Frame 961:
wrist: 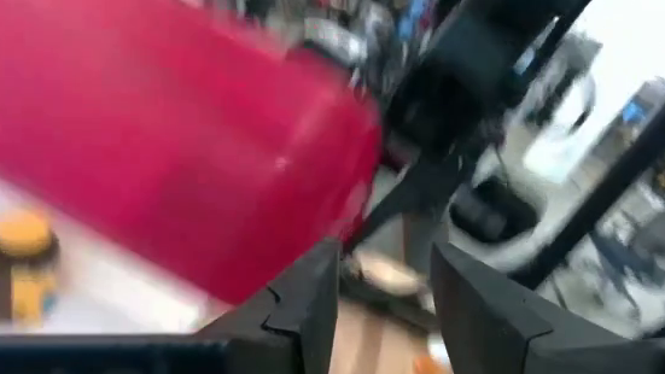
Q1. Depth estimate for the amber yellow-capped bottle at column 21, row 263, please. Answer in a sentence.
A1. The range from the camera to the amber yellow-capped bottle at column 21, row 263 is 45.2 cm.

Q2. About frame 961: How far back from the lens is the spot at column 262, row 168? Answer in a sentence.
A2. Looking through the camera, the spot at column 262, row 168 is about 12.5 cm away.

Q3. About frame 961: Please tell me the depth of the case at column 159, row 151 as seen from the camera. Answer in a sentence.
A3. The case at column 159, row 151 lies at roughly 12.0 cm from the camera.

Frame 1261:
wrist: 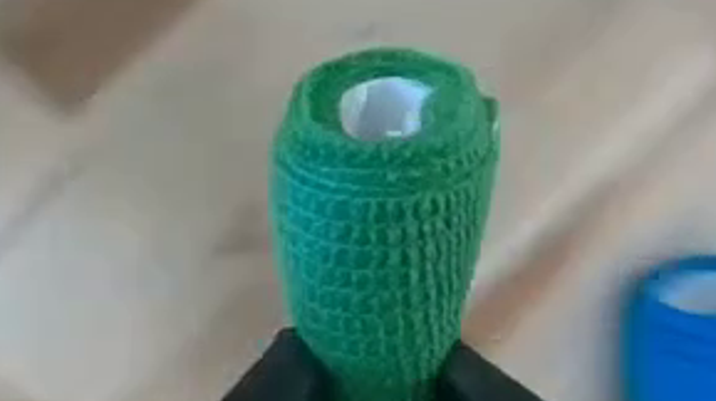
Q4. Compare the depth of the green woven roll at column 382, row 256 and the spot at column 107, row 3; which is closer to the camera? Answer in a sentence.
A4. In this photo, of the green woven roll at column 382, row 256 and the spot at column 107, row 3, the one closer to the camera is the green woven roll at column 382, row 256.

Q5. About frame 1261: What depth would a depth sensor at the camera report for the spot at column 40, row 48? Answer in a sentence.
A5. From the lens, the spot at column 40, row 48 is about 12.4 cm away.

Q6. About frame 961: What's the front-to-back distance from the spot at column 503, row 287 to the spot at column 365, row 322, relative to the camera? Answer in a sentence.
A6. The range offset of the spot at column 365, row 322 beyond the spot at column 503, row 287 is 67.2 cm.

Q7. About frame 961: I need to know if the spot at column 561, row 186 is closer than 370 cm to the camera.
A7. no

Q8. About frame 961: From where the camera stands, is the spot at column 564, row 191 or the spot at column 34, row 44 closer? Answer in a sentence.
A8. Measured from the camera, the closer of the spot at column 564, row 191 and the spot at column 34, row 44 is the spot at column 34, row 44.

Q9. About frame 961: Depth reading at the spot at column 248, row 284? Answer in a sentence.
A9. The range from the camera to the spot at column 248, row 284 is 12.4 cm.

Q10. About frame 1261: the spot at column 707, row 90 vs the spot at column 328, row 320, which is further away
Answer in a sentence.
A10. Of the spot at column 707, row 90 and the spot at column 328, row 320, the one with the larger depth is the spot at column 707, row 90.

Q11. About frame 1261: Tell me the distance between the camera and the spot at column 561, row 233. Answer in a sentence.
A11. Measured from the camera, the spot at column 561, row 233 is 18.9 cm away.

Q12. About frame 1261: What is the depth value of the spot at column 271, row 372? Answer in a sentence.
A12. Seen from the camera, the spot at column 271, row 372 lies at a depth of 8.9 cm.

